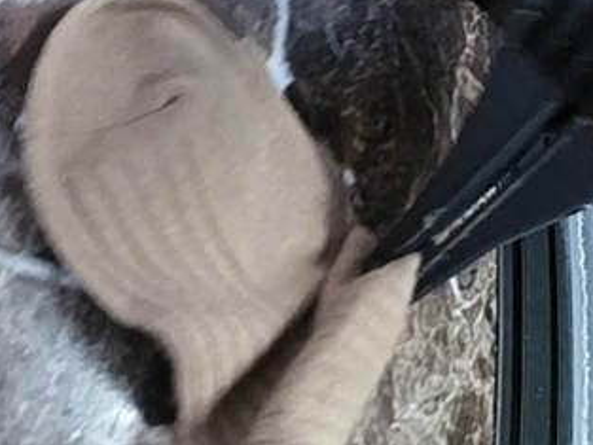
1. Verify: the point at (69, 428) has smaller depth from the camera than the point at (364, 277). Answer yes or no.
yes
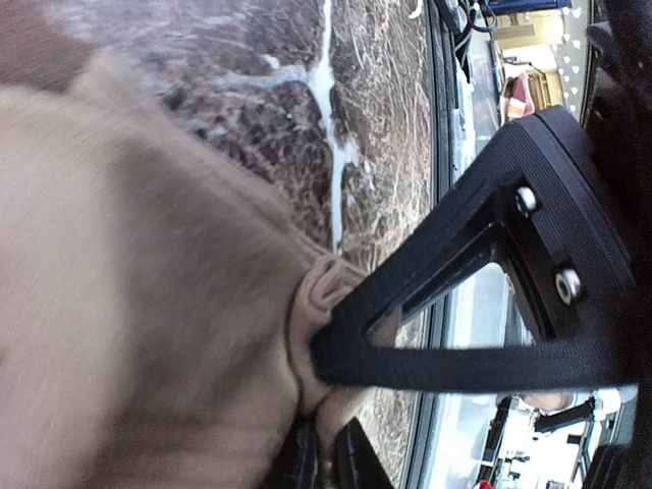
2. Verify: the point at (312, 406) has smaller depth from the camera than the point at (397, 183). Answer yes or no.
yes
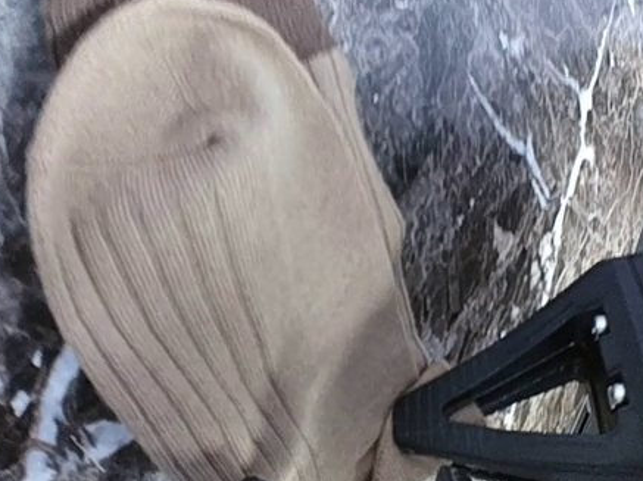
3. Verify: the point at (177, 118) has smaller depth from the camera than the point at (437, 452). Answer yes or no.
yes
